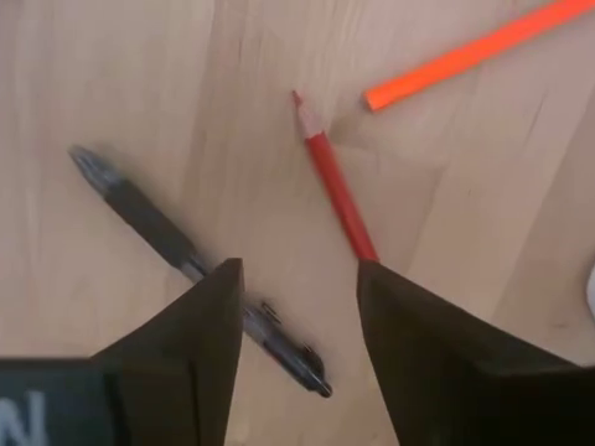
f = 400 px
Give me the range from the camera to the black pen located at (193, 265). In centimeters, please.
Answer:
14 centimeters, roughly.
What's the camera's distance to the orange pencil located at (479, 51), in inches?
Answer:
Roughly 6 inches from the viewpoint.
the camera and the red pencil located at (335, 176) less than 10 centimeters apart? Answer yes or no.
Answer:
no
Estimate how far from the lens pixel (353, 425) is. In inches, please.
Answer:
The depth is 7 inches.
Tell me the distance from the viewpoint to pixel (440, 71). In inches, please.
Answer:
The depth is 5 inches.
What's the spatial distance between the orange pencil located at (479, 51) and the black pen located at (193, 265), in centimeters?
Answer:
roughly 12 centimeters
